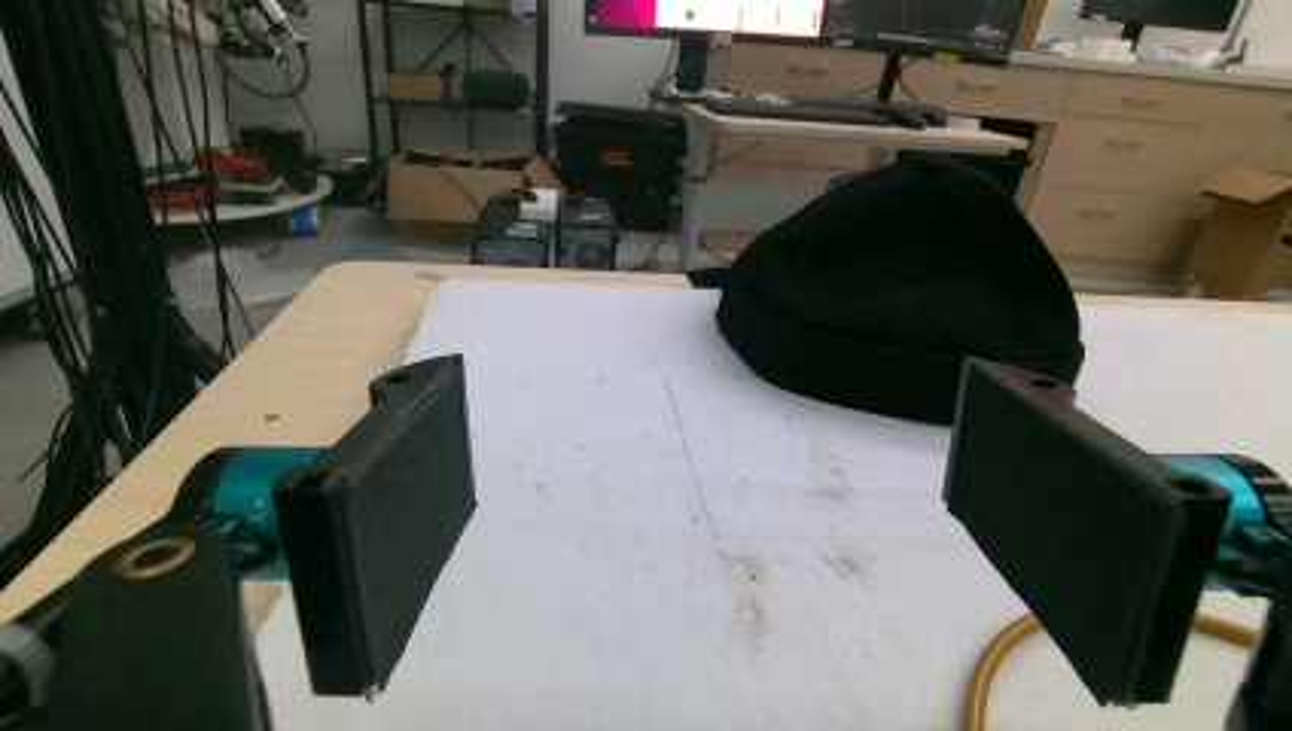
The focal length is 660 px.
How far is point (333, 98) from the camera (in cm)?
299.8
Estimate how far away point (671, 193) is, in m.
2.82
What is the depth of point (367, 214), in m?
2.92
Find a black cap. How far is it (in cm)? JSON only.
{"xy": [903, 281], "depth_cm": 33.6}
